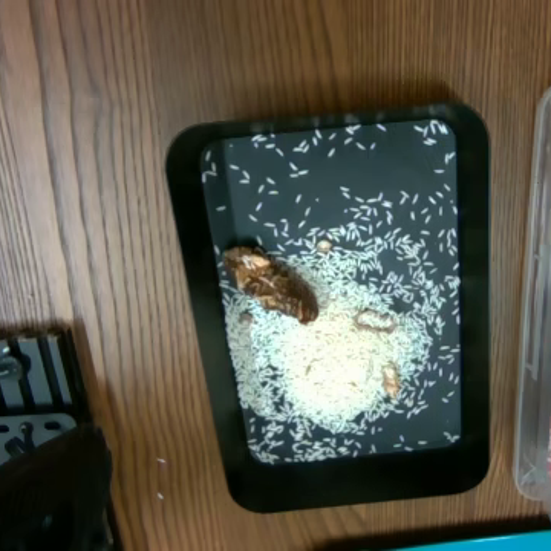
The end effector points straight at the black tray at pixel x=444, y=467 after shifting 7.5 cm right and 23.8 cm down.
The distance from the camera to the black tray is 39.5 cm.
